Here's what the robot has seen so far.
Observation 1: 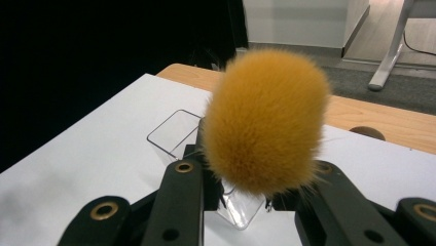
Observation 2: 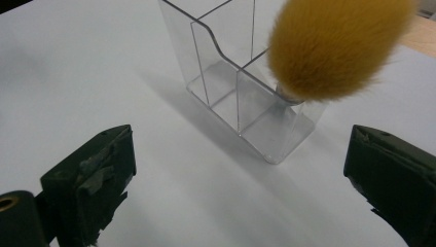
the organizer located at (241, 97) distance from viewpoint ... 15.0 centimetres
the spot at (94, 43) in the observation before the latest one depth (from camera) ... 88.1 centimetres
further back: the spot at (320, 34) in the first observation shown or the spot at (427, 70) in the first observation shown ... the spot at (320, 34) in the first observation shown
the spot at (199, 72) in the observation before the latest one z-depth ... 61.4 centimetres
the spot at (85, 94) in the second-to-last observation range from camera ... 89.6 centimetres
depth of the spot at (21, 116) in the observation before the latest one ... 75.2 centimetres
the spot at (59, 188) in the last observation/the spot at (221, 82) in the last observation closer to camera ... the spot at (59, 188) in the last observation
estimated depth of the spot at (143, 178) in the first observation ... 36.1 centimetres
